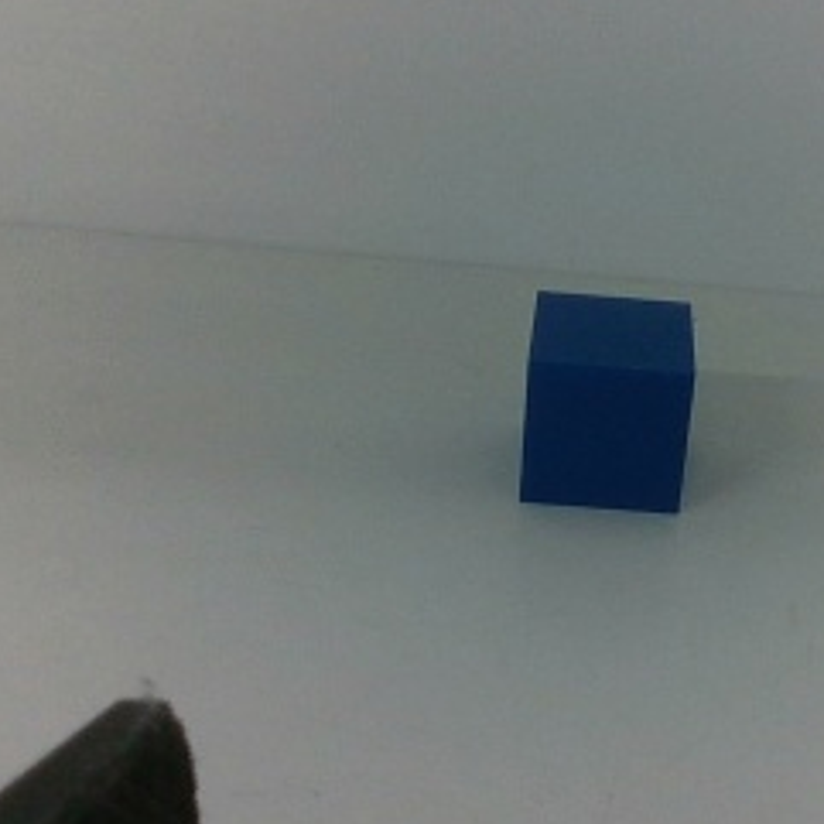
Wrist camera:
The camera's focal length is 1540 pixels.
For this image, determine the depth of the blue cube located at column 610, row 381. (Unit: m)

0.46 metres

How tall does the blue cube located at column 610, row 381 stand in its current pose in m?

0.05 metres

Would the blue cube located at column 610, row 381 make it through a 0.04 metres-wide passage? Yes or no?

no

